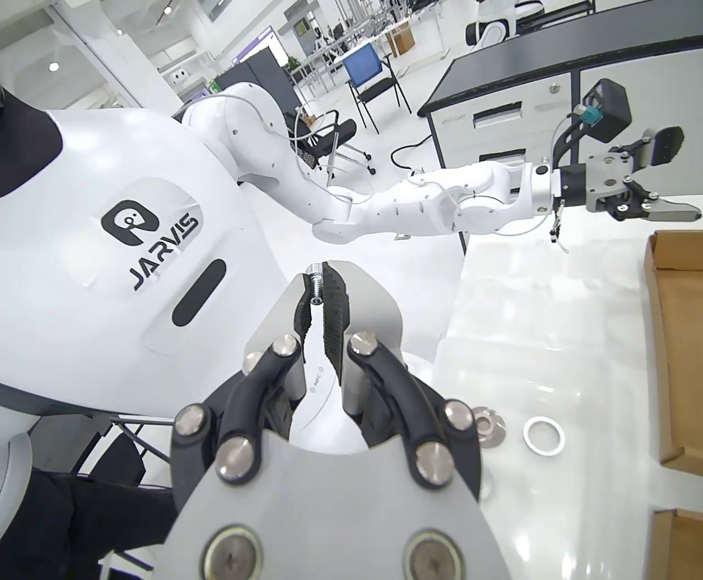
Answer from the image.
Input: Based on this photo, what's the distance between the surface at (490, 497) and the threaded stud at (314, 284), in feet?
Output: My estimate is 1.3 feet.
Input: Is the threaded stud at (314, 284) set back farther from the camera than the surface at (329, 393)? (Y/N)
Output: N
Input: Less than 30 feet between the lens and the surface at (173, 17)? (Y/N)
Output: Y
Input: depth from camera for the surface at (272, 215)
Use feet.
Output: The depth is 10.7 feet.
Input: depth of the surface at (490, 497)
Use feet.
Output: The surface at (490, 497) sits about 1.1 feet away.
